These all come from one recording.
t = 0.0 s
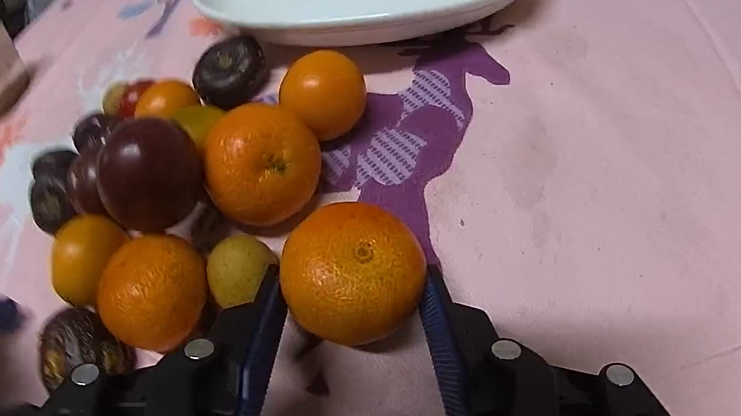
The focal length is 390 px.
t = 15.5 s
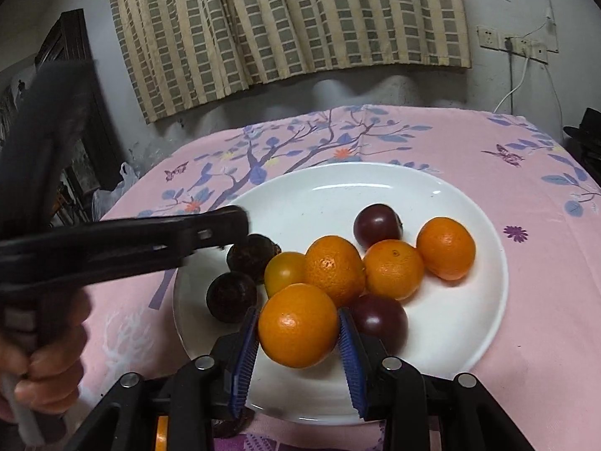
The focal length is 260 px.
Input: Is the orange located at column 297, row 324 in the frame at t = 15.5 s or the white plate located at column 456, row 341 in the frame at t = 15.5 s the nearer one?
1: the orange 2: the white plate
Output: 1
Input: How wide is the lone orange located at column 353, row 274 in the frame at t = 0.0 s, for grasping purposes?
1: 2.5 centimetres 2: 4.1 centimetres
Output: 2
